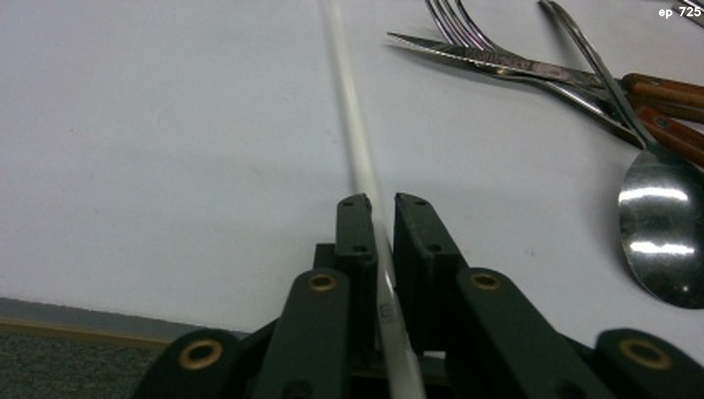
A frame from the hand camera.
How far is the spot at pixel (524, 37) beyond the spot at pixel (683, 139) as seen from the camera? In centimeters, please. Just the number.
5.3
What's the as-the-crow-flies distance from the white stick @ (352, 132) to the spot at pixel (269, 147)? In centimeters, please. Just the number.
3.2
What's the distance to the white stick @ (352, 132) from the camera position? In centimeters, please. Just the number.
14.0
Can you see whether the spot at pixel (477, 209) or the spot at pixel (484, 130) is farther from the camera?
spot at pixel (484, 130)
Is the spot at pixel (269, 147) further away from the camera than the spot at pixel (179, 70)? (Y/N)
N
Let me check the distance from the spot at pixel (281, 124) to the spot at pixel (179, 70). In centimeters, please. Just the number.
5.6
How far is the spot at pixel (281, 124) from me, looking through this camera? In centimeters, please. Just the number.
14.1
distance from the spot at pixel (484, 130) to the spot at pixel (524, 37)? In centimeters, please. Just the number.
8.0
